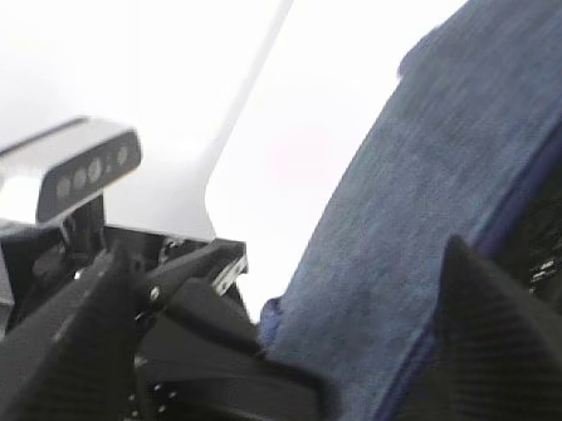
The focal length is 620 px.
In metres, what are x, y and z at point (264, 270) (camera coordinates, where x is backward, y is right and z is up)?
(-0.643, -0.017, -0.062)

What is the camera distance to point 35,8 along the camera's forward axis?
0.631 meters

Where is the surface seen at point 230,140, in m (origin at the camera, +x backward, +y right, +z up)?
(-0.787, -0.065, 0.090)

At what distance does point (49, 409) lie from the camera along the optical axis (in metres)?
0.084

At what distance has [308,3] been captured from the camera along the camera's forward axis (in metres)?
0.672

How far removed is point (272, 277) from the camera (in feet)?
2.063

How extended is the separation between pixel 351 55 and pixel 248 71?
21.6 cm

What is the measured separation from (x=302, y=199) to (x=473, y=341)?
504 millimetres

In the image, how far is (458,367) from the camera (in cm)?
11.1

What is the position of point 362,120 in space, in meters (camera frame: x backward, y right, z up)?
(-0.544, 0.073, 0.081)

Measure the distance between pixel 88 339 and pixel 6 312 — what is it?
0.196 metres

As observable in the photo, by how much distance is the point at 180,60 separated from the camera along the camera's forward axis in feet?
2.374

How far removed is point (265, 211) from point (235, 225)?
6.9 cm

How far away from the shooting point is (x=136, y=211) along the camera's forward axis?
83.3 cm

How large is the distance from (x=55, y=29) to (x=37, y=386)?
0.647 metres

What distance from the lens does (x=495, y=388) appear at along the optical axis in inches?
3.76

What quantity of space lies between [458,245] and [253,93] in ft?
2.165

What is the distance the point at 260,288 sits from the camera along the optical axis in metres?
0.641
